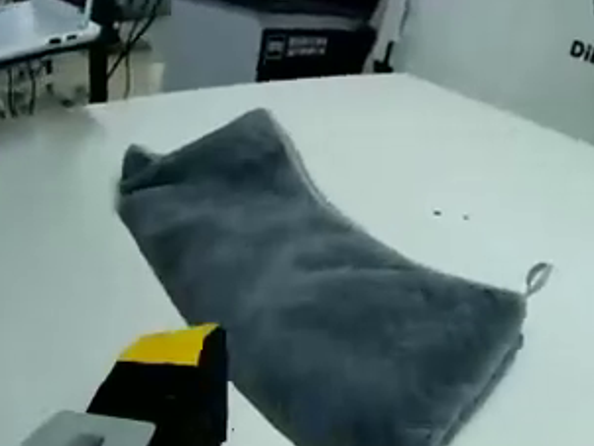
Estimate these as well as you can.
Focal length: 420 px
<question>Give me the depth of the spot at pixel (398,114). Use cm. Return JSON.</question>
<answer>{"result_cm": 73.0}</answer>
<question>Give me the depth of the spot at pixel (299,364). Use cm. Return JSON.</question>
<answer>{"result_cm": 23.3}</answer>
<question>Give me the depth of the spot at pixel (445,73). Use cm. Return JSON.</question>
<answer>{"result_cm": 251.8}</answer>
